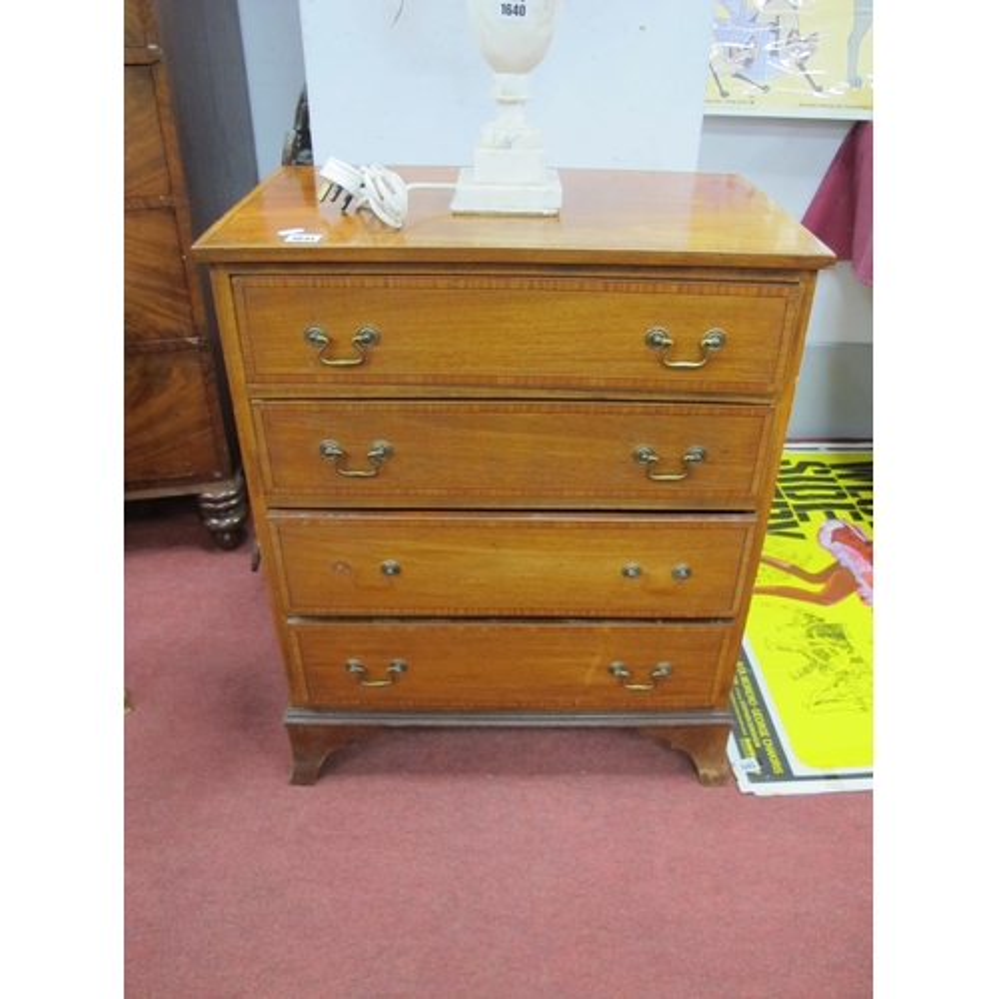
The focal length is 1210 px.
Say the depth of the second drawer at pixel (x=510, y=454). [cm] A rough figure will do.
144 centimetres
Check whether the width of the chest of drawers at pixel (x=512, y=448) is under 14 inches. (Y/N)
N
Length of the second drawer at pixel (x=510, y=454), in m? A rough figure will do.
0.59 metres
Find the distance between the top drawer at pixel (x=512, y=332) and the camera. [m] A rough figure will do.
1.36 metres
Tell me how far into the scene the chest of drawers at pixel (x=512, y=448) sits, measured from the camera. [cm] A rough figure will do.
143 centimetres
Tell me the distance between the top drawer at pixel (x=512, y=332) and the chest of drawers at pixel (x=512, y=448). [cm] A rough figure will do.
15 centimetres
